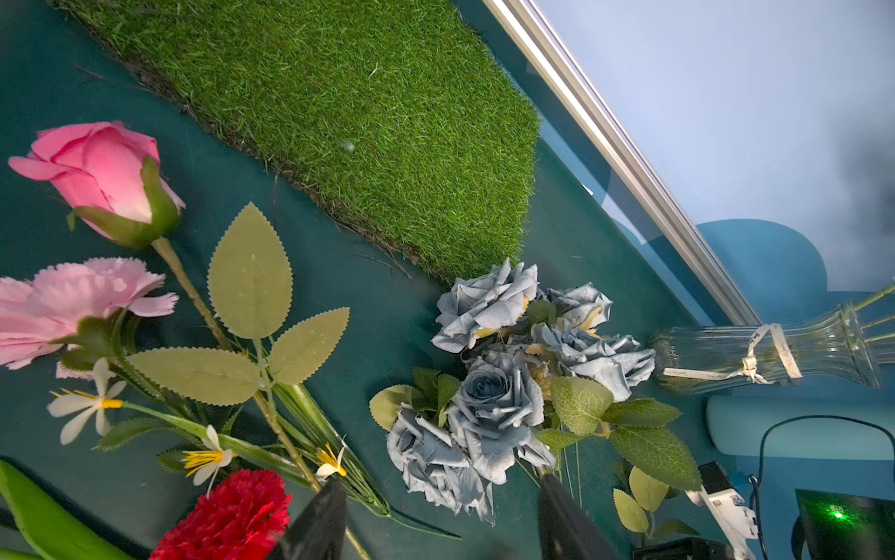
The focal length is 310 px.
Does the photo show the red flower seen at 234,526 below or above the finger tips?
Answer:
Below.
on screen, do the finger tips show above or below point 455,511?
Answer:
Above.
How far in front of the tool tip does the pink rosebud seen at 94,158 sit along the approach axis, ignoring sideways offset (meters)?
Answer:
0.096 m.
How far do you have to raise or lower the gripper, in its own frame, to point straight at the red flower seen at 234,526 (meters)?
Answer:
Down 0.066 m.
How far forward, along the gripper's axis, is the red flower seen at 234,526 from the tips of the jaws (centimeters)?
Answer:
2.4 cm.
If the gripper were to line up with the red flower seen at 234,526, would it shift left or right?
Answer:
Left.
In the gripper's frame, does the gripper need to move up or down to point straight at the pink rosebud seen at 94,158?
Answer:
Up.
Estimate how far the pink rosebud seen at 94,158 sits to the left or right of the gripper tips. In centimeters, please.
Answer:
Left 16.1 cm.
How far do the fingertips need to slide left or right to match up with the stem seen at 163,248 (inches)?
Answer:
Left 6.1 in.
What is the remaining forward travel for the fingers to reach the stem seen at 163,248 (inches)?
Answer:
4.1 in.
